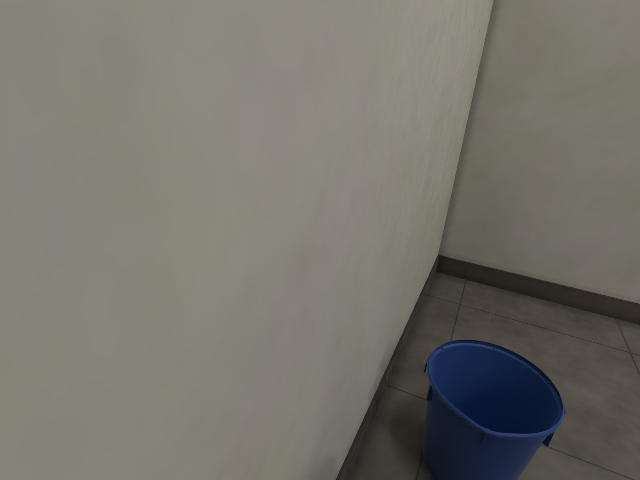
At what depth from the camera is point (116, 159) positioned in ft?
0.528

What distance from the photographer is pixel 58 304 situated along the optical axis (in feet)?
0.500

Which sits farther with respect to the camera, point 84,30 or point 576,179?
point 576,179

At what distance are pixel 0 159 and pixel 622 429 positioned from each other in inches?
57.10

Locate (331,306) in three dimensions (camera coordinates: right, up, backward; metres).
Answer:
(0.015, -0.084, -0.483)

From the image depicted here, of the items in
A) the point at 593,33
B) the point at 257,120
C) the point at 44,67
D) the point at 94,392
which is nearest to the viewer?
the point at 44,67

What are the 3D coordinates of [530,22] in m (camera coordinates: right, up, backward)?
(0.766, 0.792, -1.387)

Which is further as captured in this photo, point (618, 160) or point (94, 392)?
point (618, 160)

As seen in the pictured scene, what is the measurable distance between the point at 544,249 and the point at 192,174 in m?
1.755

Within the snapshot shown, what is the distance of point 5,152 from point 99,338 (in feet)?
0.292

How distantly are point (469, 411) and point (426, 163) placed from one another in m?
0.664

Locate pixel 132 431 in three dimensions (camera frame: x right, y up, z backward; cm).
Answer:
(-10.2, -10.5, -20.8)

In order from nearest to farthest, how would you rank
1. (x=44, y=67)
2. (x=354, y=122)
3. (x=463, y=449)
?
1. (x=44, y=67)
2. (x=354, y=122)
3. (x=463, y=449)

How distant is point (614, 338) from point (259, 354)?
1.661 meters

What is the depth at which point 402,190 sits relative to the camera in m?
0.715

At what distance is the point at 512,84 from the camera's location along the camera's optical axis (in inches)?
58.06

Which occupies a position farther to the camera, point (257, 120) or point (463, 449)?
point (463, 449)

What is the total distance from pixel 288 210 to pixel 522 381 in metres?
0.868

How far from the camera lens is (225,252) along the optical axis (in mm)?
248

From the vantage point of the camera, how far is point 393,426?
102.2 cm

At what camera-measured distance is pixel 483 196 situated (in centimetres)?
165.8

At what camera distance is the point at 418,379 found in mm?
1188

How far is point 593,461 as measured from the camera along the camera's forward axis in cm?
96.8
